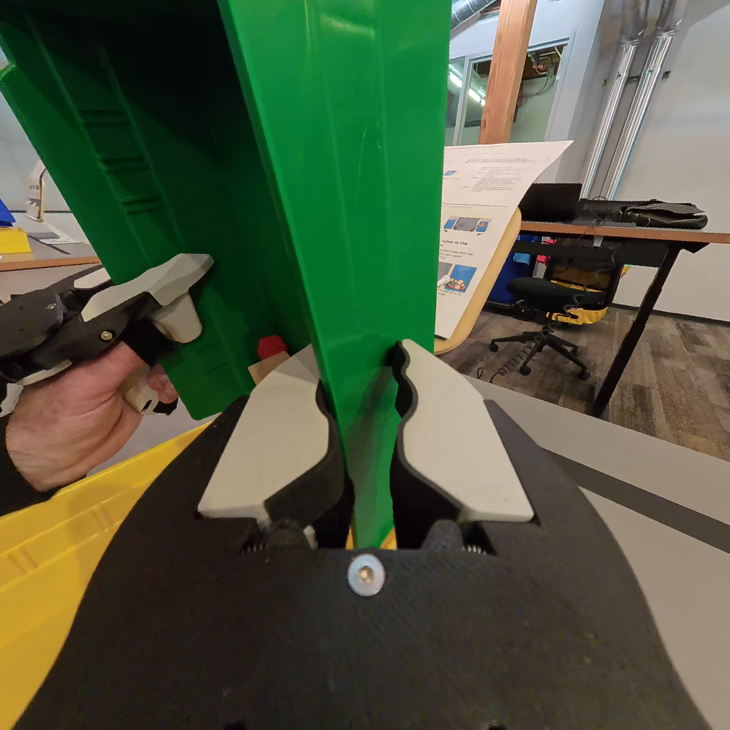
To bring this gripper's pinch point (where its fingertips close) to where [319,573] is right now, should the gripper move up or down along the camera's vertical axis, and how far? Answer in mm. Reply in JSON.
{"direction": "down", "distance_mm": 44}

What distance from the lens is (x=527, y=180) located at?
1.321 feet

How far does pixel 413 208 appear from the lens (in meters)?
0.12

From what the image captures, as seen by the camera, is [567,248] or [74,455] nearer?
[74,455]

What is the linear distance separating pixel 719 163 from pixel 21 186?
726.8 centimetres

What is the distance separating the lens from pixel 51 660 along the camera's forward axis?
0.23 m

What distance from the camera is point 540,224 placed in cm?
135.8

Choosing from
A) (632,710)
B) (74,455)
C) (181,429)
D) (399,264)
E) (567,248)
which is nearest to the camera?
(632,710)

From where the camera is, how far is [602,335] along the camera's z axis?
285.2 centimetres

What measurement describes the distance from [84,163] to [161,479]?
0.22 metres

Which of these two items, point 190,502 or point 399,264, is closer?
point 190,502

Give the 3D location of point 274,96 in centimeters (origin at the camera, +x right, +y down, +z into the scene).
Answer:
(-1.9, -5.6, 6.4)

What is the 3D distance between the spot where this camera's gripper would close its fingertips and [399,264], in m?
0.04

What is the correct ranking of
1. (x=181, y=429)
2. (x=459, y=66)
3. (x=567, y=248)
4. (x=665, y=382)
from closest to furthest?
(x=181, y=429), (x=567, y=248), (x=665, y=382), (x=459, y=66)

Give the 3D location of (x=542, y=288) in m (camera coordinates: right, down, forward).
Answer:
(1.157, -0.497, 1.998)

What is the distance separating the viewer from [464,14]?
8.987 feet

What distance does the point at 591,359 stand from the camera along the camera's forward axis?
2382 mm

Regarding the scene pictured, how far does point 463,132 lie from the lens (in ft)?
11.68

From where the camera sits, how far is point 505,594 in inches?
1.86

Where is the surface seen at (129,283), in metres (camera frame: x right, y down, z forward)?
(-0.163, -0.056, 0.212)

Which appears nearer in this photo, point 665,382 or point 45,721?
point 45,721

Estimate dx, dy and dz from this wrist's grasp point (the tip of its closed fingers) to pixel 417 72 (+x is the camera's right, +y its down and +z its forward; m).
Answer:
(0.016, -0.082, -0.048)

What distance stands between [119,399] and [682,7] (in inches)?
175.92

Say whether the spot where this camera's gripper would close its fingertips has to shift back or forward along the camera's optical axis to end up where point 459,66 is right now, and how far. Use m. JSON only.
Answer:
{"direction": "forward", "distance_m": 3.229}

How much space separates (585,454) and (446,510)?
1.600ft

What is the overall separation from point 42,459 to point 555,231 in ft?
5.46

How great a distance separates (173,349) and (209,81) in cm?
18.1
